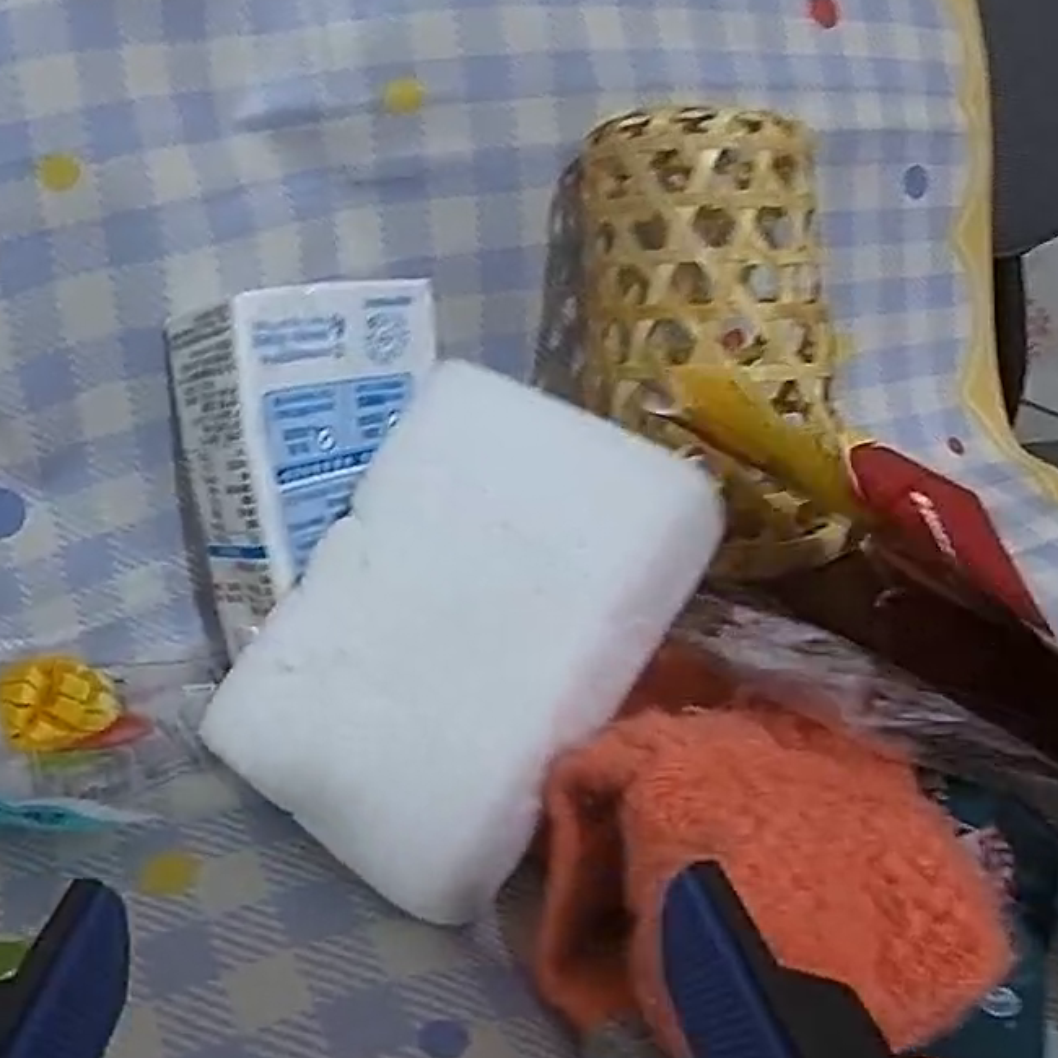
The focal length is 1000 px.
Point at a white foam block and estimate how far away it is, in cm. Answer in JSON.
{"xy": [518, 552], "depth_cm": 19.6}
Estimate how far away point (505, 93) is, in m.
0.280
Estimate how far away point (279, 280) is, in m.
0.282
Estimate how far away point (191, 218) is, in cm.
25.7
